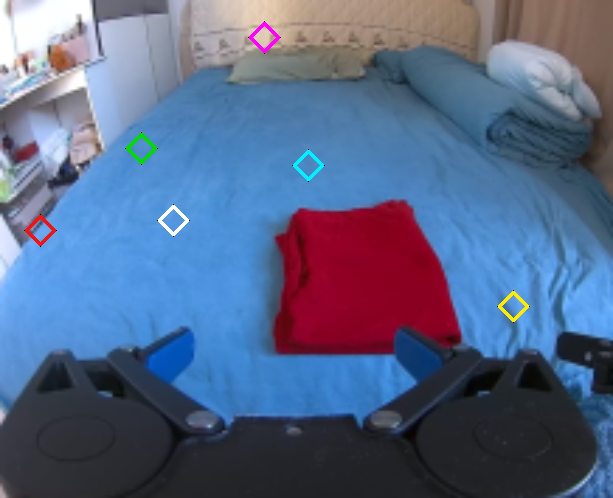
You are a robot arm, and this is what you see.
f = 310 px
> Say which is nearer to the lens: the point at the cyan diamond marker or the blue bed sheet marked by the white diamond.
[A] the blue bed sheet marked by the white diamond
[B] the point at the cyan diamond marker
[A]
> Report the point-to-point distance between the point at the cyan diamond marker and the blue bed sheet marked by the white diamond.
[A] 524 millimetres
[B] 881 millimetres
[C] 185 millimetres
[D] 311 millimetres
[D]
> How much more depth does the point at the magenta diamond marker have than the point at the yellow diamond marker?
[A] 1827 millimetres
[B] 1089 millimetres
[B]
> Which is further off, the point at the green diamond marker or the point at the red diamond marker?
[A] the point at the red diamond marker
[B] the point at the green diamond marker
[B]
